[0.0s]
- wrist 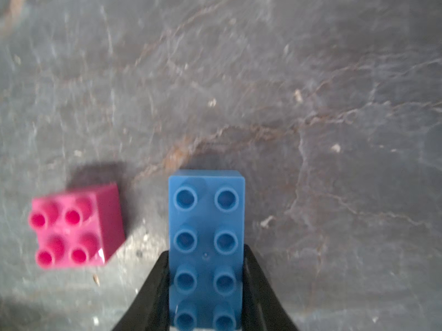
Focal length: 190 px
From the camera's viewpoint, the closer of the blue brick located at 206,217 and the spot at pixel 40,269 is the blue brick located at 206,217.
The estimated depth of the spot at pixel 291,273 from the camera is 4 in.
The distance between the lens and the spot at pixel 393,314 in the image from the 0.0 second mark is 4 in.
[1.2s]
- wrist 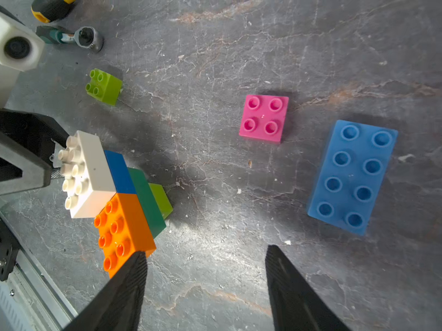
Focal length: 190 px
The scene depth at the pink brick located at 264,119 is 6 in.
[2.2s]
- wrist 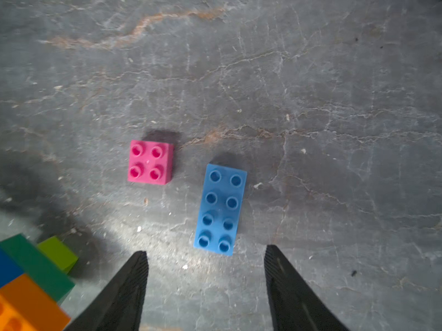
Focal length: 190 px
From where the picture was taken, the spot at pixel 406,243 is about 7 in away.
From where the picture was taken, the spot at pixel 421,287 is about 7 in away.
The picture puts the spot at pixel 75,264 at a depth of 6 in.
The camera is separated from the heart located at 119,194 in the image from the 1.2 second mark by 5 in.
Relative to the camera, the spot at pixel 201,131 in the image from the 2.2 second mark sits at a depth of 6 in.
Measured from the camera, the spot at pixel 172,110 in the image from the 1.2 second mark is 8 in away.
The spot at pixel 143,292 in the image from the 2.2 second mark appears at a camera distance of 4 in.
